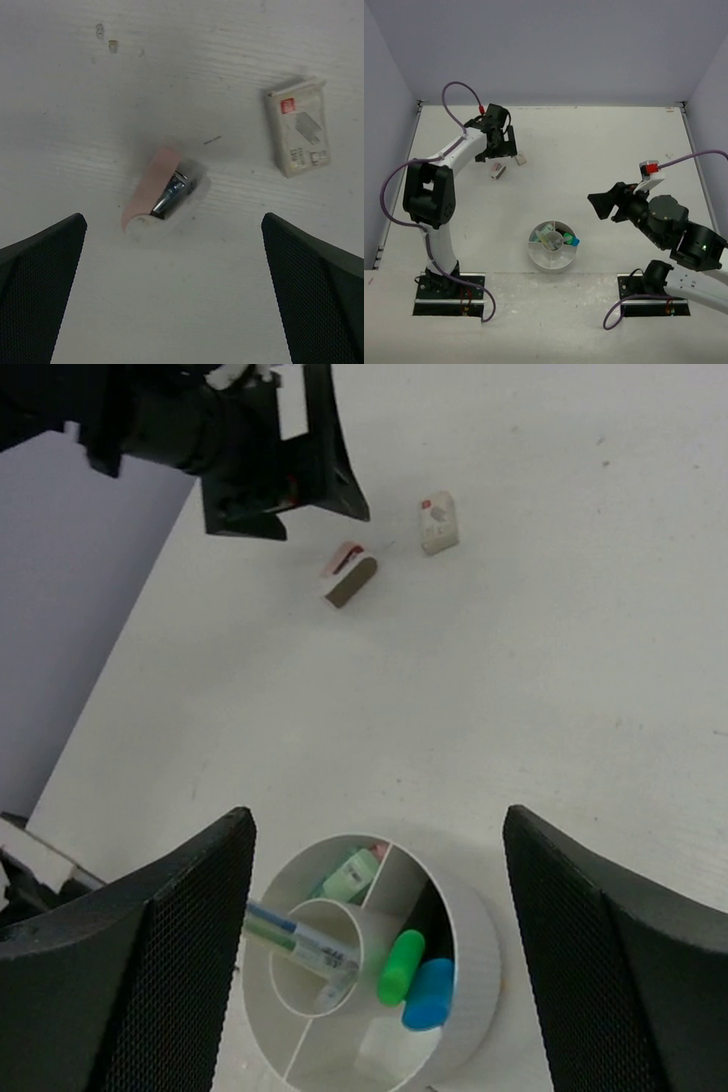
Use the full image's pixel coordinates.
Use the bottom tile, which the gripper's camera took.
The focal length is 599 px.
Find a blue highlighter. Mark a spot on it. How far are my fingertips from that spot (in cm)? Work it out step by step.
Where the fingertips would meet: at (379, 808), depth ≈ 14.9 cm
Blue highlighter: at (429, 993), depth ≈ 29.9 cm
Ahead = object depth - fingertip depth = 29.9 - 14.9 = 15.0 cm
Right of the fingertips ≈ 2.4 cm
Down from the fingertips ≈ 11.1 cm
Total distance = sqrt(ahead^2 + right^2 + down^2) = sqrt(15.0^2 + 2.4^2 + 11.1^2) = 18.8 cm
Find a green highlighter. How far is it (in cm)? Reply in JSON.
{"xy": [404, 966], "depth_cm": 29.9}
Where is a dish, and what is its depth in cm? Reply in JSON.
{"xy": [483, 927], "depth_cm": 35.8}
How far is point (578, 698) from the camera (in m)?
0.430
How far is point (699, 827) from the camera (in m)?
0.361
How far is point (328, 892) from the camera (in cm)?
37.6
